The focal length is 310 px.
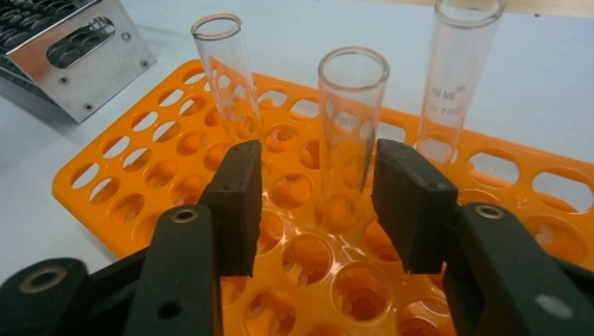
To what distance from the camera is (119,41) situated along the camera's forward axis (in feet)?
0.94

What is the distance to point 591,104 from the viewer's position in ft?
0.59

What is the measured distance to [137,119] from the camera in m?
0.19

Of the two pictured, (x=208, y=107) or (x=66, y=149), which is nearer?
(x=208, y=107)

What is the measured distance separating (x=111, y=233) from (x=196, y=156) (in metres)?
0.05

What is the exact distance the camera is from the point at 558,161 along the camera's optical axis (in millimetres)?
114

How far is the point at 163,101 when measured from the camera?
21.2 centimetres

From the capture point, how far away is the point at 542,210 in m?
0.10

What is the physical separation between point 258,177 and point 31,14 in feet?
1.05

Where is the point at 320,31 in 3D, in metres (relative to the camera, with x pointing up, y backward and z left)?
(0.132, -0.294, -0.023)

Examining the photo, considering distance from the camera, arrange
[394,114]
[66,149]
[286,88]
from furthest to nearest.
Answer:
[66,149]
[286,88]
[394,114]

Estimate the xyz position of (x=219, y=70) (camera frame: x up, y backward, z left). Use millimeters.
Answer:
(30, -96, 24)

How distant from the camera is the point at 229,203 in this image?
7.2 centimetres

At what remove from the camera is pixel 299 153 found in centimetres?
14.3

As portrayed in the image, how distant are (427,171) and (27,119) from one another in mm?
387

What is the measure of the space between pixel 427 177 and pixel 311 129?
82 millimetres

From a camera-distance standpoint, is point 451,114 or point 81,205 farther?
point 81,205

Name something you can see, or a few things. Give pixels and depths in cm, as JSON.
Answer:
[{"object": "orange rack", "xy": [125, 193], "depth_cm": 15.1}]
